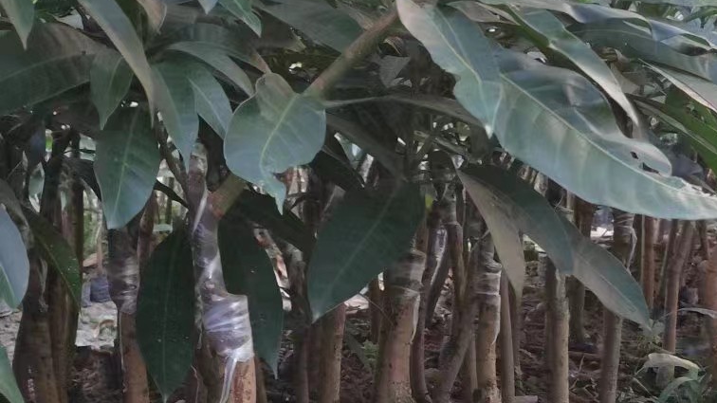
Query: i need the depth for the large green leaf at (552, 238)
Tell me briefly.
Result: Its depth is about 112.4 cm.
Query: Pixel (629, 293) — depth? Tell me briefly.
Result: It's 116.2 cm away.
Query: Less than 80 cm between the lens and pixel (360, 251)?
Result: no
